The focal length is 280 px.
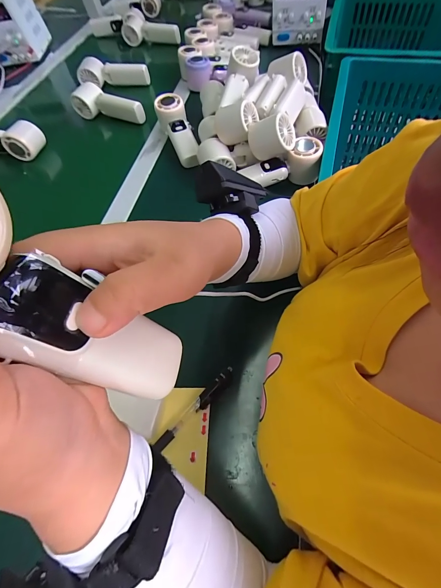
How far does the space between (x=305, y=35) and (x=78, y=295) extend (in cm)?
86.8

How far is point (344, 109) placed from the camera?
632 millimetres

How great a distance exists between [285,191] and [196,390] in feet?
1.108

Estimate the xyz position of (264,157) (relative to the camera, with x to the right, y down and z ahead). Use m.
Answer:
(0.071, -0.216, 0.432)

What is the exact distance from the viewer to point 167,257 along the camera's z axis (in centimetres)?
14.6

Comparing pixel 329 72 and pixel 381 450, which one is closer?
pixel 381 450

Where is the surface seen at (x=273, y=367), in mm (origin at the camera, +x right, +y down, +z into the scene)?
(50, 66, 259)

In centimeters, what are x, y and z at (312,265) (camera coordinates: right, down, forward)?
(9.9, -3.1, 29.2)

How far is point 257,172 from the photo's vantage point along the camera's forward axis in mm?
440

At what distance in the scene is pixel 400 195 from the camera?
201 mm

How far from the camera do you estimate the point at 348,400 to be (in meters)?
0.184

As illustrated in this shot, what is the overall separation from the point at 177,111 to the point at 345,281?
0.479 m

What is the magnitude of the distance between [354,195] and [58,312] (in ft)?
0.774

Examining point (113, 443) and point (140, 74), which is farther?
point (140, 74)

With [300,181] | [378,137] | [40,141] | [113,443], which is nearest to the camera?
[113,443]

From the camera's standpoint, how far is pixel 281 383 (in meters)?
0.240

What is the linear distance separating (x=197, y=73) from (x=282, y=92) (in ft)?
0.891

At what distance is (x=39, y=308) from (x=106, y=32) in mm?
1181

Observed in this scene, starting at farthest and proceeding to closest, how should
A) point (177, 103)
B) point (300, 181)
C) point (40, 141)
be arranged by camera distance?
1. point (40, 141)
2. point (177, 103)
3. point (300, 181)

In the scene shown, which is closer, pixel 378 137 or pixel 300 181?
pixel 300 181

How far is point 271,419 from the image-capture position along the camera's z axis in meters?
0.232

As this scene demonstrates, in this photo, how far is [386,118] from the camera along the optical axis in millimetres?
610

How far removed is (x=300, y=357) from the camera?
0.239 m
